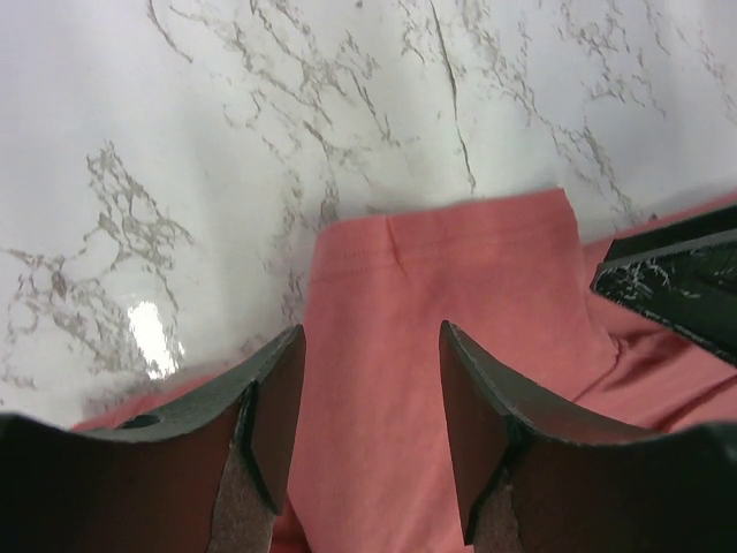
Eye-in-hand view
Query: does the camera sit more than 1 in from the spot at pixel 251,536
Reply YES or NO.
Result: YES
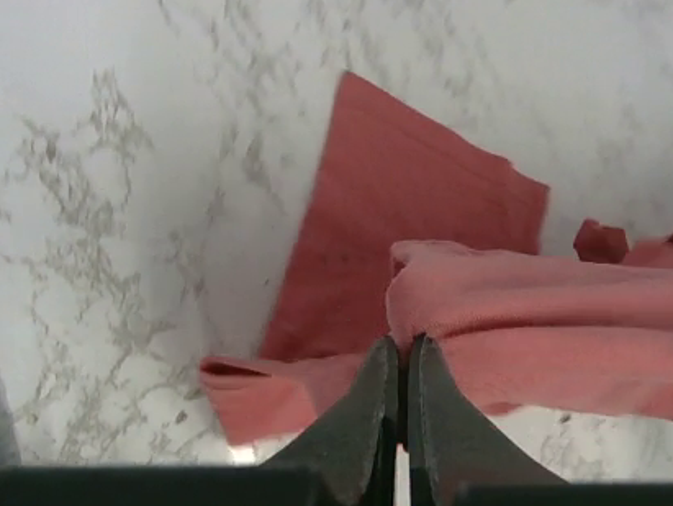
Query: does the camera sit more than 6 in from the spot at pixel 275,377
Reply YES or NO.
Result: YES
